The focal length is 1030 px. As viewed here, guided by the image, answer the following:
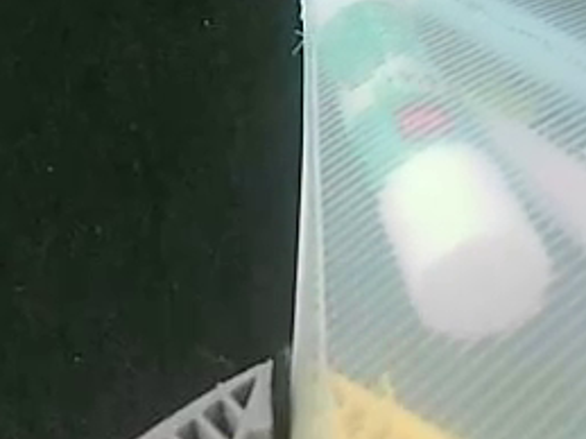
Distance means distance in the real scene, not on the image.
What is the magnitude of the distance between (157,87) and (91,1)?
0.027 m

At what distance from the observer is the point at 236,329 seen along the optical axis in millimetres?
255

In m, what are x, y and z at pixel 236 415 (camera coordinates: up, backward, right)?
(-0.024, -0.129, -0.007)

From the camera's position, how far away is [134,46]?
0.264 metres

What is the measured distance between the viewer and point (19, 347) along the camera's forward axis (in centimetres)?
26.1

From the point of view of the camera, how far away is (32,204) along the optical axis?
0.865ft

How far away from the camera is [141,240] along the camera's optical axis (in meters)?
0.260

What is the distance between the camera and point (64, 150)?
264mm

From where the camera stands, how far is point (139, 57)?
0.865 ft

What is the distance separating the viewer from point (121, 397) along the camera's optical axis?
25.6 centimetres

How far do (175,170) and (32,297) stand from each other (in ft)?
0.154

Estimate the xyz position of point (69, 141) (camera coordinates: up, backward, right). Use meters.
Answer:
(0.019, -0.264, -0.055)

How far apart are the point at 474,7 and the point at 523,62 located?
0.060ft

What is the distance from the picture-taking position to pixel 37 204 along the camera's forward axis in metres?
0.264

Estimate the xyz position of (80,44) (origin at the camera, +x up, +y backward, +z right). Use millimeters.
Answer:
(44, -265, -53)
